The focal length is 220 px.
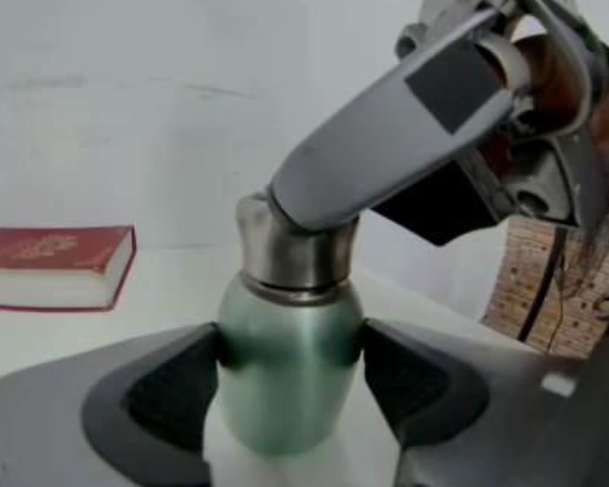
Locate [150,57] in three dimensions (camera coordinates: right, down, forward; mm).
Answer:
(-251, -304, 245)

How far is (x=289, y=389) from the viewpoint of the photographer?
0.328ft

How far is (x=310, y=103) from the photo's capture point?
0.431 m

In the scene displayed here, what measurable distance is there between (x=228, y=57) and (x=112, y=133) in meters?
0.245

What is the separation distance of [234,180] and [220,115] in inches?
4.79

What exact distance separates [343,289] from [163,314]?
0.681 ft

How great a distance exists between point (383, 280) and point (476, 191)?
299 mm

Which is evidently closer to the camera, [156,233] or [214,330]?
[214,330]

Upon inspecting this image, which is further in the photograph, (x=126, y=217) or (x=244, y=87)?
(x=244, y=87)

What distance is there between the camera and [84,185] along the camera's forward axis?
0.259 meters

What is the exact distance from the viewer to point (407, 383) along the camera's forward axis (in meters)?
0.083

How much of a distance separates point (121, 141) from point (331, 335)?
1.325 feet

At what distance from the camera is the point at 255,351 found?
3.88 inches

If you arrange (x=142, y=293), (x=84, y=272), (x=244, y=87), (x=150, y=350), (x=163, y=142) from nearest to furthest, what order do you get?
(x=150, y=350), (x=84, y=272), (x=142, y=293), (x=163, y=142), (x=244, y=87)

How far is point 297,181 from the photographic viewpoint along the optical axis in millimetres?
59

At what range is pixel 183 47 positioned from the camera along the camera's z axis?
0.873 ft

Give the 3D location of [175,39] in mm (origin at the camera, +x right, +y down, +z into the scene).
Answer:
(-215, -345, 254)

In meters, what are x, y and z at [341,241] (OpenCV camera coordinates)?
(0.015, -0.001, 0.092)

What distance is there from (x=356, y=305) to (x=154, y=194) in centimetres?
37.1

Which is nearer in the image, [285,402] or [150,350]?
[150,350]

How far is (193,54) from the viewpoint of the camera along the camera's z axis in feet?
0.919

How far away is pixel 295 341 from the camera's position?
97mm

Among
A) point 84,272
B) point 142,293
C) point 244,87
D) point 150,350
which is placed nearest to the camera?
point 150,350
